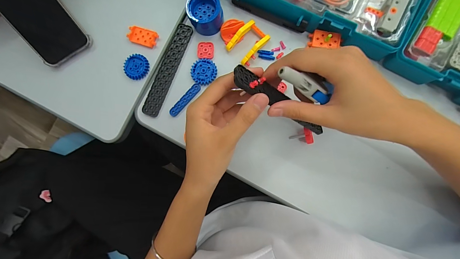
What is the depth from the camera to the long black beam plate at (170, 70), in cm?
33.4
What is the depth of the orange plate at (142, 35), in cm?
34.4
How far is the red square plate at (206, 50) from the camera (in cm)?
33.3
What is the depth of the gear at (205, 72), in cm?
32.9
